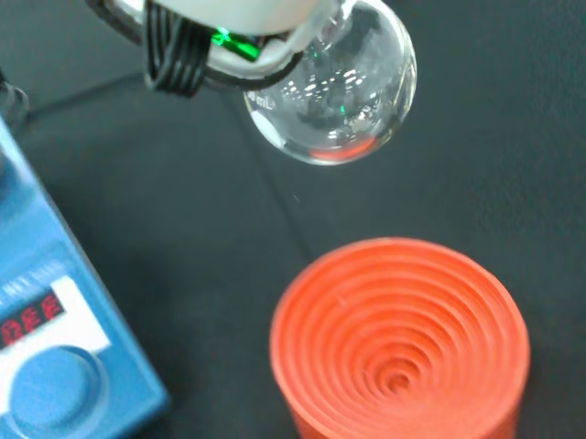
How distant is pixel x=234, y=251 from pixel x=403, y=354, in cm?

Around 12.9 cm.

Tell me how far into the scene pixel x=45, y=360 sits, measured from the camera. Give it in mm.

Around 246 mm.

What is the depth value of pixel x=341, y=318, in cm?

Around 24.8 cm.

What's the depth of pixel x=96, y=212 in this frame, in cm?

Around 38.6 cm.

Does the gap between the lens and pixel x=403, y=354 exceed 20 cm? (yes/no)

Yes.

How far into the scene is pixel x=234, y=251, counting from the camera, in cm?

Around 33.8 cm.

